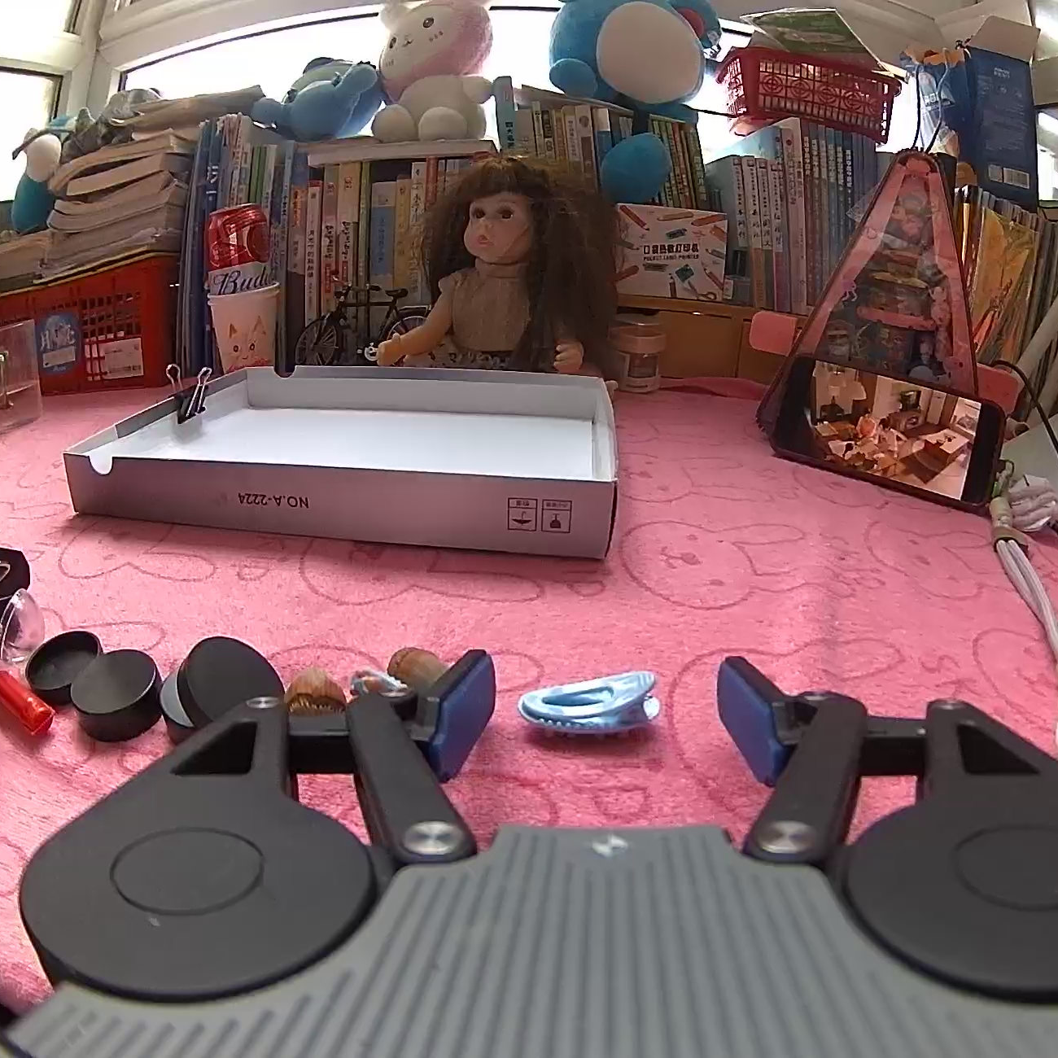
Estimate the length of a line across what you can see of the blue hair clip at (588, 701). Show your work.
Physical size ~ 1.5 cm
Edges: (585, 681), (594, 735)
Size in pixels = sqrt((594 - 585)**2 + (735 - 681)**2) = 55 px
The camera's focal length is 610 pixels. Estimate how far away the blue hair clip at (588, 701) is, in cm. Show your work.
Distance = focal length * physical size / size in pixels = 610 * 1.5 / 55 = 16.6 cm
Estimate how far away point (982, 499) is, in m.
0.36
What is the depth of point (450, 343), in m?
0.53
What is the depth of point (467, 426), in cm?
42.3
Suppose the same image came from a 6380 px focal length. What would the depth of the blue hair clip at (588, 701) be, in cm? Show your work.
Distance = focal length * physical size / size in pixels = 6380 * 1.5 / 55 = 174.0 cm
